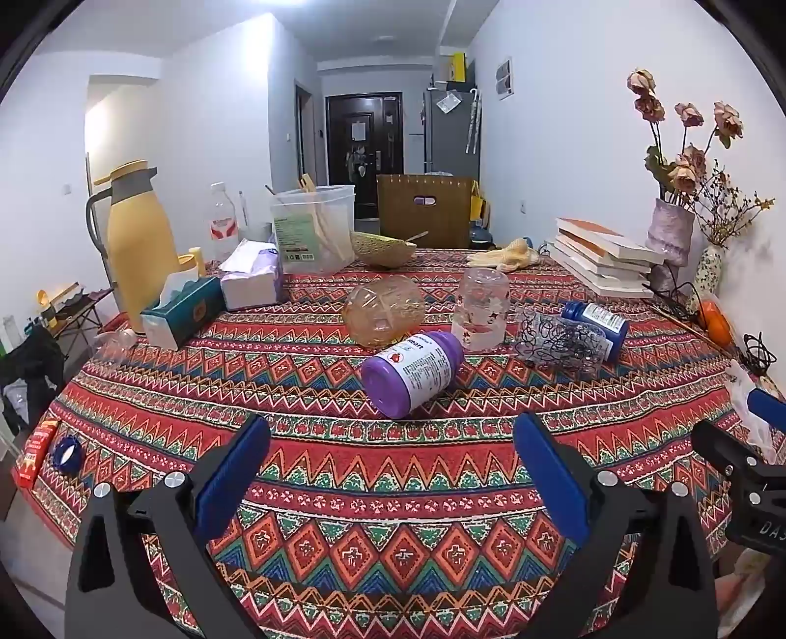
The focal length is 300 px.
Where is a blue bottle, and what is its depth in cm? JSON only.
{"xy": [612, 325], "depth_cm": 31.4}
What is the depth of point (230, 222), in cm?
53.6
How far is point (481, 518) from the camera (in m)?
0.191
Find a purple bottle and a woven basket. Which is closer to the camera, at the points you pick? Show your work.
Purple bottle: pixel (416, 369), depth ≈ 26.3 cm
Woven basket: pixel (372, 249), depth ≈ 57.8 cm
Compare the depths: 26.3 < 57.8
Closer to the camera: purple bottle
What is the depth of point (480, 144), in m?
2.526
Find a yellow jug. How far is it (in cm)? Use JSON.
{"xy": [140, 251], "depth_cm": 36.9}
